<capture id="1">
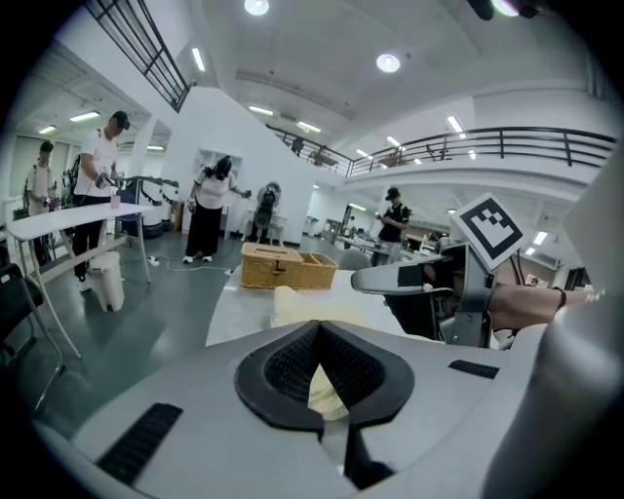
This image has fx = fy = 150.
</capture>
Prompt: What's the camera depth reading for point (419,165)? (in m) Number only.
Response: 2.68

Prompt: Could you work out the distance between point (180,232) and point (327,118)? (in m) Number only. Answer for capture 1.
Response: 7.60

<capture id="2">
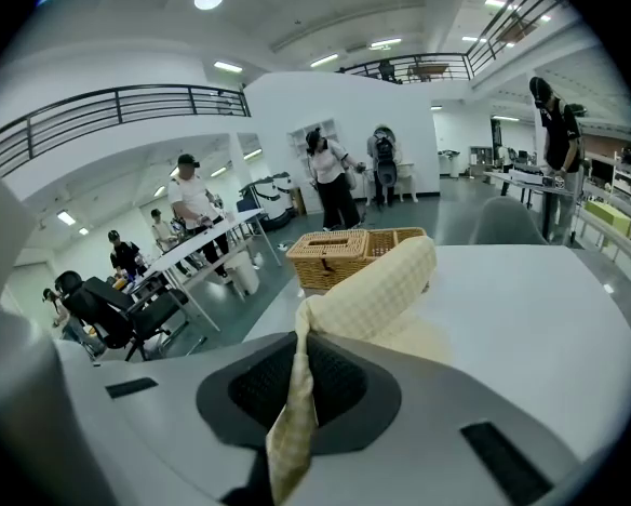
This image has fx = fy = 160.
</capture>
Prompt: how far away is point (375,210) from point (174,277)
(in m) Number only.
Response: 3.11

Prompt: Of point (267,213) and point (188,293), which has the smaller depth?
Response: point (188,293)

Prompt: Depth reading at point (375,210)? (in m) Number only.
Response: 2.94

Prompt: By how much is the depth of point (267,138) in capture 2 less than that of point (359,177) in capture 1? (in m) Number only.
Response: 1.34

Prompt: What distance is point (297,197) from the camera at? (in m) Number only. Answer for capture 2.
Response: 3.54

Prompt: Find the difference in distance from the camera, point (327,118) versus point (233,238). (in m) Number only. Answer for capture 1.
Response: 2.53

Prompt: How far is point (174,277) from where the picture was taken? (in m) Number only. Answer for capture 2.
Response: 1.00

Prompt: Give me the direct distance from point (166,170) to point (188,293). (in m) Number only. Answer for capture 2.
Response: 4.33

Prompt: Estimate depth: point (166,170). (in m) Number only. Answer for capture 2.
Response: 3.06

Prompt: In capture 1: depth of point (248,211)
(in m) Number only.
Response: 3.11

